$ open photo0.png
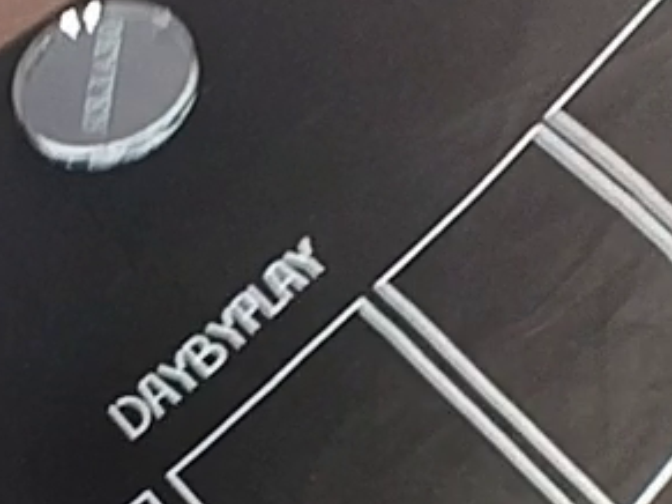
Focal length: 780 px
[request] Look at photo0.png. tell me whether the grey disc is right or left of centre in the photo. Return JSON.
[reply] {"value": "left"}
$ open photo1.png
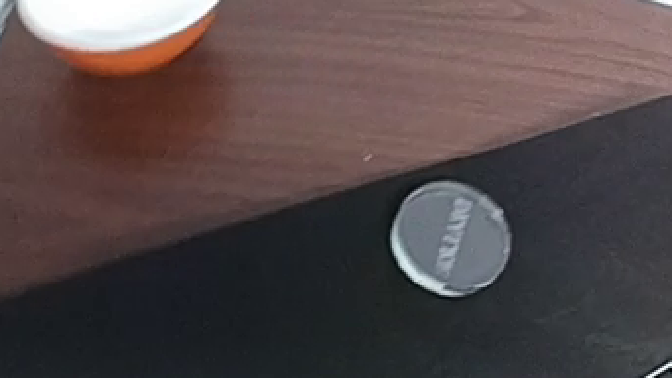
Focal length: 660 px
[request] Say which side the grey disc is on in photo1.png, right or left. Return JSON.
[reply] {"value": "right"}
